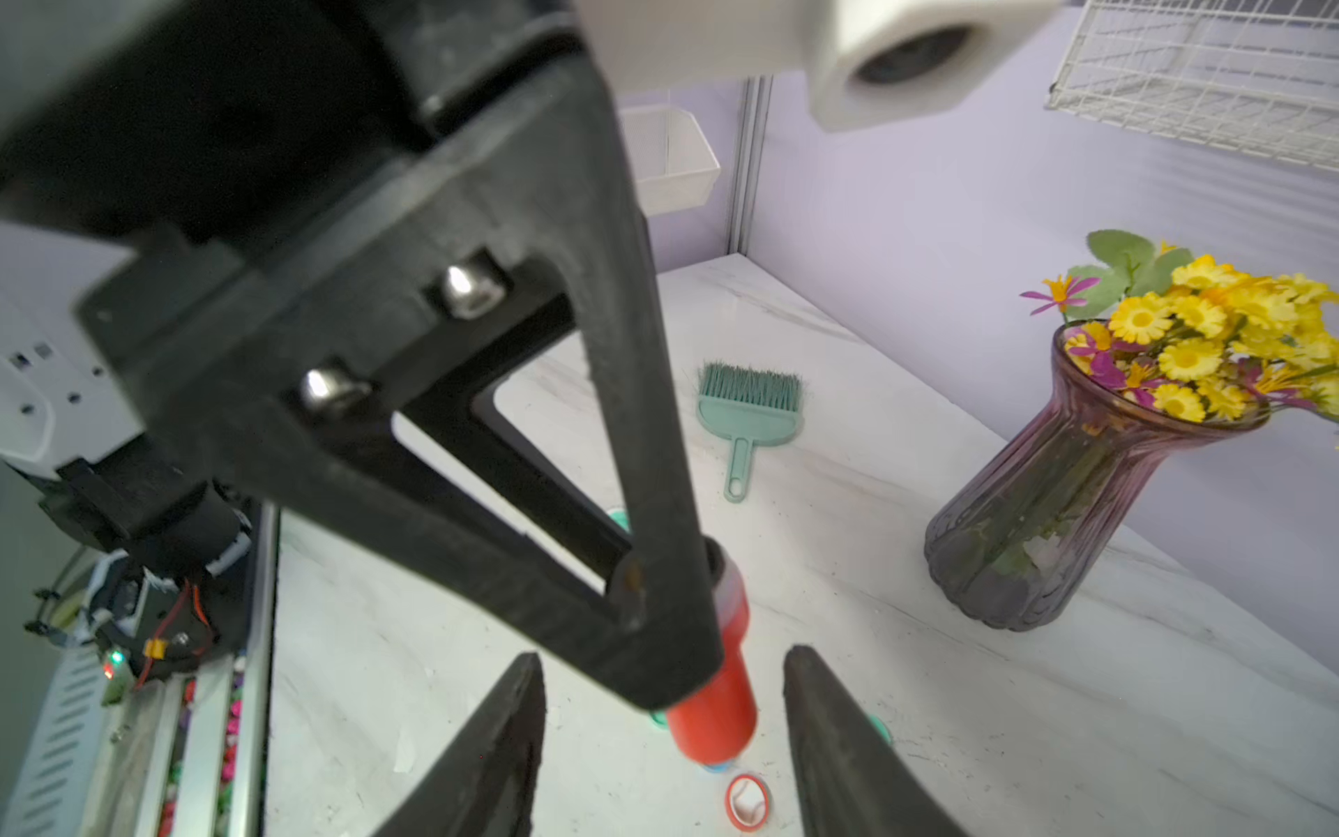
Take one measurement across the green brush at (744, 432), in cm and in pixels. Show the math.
Actual span ~ 10.2 cm
Edges: (708, 432), (799, 432)
Apparent span = 799 - 708 = 91 px
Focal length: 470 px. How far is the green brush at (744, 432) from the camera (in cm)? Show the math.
Distance from the camera = focal length * actual span / apparent span = 470 * 10.2 / 91 = 52.7 cm
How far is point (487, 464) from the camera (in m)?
0.097
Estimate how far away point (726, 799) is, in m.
0.297
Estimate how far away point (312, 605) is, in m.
0.383
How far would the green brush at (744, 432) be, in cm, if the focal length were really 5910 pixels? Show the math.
Distance from the camera = focal length * actual span / apparent span = 5910 * 10.2 / 91 = 662.4 cm
